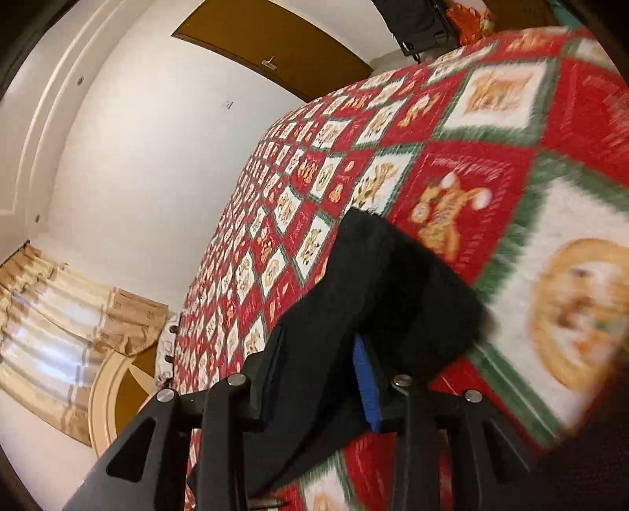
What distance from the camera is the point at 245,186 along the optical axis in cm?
112.0

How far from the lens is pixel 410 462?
0.039 m

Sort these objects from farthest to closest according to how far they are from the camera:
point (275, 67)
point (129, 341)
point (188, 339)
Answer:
point (275, 67) > point (129, 341) > point (188, 339)

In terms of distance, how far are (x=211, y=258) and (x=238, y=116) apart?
163.6 centimetres

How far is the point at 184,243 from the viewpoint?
2.183m

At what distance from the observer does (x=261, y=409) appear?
6.3cm

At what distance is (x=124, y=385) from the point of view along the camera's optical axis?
3.637ft

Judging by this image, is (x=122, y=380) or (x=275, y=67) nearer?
(x=122, y=380)

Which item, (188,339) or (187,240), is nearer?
(188,339)

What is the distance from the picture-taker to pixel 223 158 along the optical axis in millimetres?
2025

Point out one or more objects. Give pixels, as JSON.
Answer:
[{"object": "black pants", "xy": [377, 283]}]

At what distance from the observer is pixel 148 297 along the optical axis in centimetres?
218.5

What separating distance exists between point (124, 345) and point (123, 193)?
145.1 cm

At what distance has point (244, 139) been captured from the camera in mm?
2024

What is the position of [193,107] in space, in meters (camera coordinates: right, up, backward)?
(-1.167, 1.553, -1.691)

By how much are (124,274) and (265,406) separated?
110.83 inches

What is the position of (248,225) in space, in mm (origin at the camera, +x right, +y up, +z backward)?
(-211, 140, -722)

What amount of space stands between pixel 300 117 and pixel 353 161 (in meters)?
0.652
